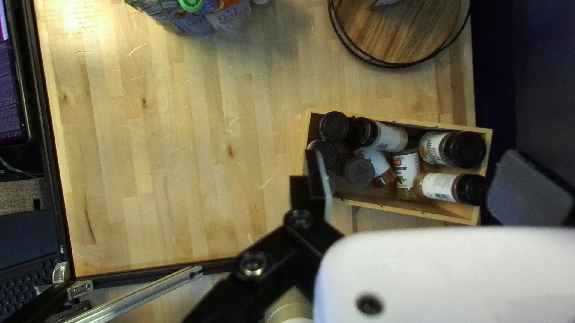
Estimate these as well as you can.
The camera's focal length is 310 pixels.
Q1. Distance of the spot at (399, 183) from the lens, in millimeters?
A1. 551

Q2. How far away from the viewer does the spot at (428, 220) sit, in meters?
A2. 0.598

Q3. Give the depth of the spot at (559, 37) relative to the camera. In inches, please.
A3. 23.0

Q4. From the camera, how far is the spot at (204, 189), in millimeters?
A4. 576

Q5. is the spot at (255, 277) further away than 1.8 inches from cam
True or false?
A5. true

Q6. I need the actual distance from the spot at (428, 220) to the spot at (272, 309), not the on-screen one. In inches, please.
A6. 13.2

